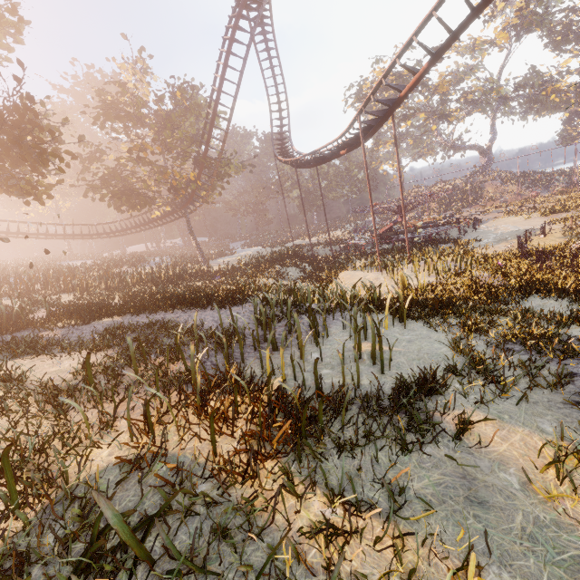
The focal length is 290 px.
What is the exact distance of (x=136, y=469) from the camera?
11.9 ft

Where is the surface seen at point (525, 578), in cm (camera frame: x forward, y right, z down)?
(228, 185, 227)

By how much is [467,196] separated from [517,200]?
33.0 ft

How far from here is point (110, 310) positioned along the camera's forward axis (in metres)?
12.8

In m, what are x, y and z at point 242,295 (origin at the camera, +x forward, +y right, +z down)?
(12.86, -2.11, 0.26)

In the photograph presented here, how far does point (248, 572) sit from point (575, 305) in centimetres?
1112

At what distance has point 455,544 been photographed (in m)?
2.54

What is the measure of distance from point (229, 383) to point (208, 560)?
263cm

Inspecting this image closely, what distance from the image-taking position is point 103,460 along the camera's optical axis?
3.91 meters

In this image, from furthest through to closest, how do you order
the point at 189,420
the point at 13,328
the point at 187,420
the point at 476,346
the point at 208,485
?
1. the point at 13,328
2. the point at 476,346
3. the point at 189,420
4. the point at 187,420
5. the point at 208,485

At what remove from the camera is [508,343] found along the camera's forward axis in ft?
20.0

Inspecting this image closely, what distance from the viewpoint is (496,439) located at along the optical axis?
12.2 feet

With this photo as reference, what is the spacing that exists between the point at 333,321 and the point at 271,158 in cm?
8039

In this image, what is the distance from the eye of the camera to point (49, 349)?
8.41 meters

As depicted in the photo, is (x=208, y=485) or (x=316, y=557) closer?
(x=316, y=557)

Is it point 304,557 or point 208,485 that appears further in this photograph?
point 208,485

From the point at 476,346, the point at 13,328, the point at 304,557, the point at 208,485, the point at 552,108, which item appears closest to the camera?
the point at 304,557

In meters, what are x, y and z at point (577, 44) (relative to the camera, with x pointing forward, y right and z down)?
(61.03, 60.55, -51.59)

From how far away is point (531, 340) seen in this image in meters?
5.79

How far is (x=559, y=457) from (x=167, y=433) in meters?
4.76

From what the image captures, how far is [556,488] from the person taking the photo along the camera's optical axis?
3.04m

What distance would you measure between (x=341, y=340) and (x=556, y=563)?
5179 millimetres

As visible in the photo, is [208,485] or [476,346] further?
[476,346]
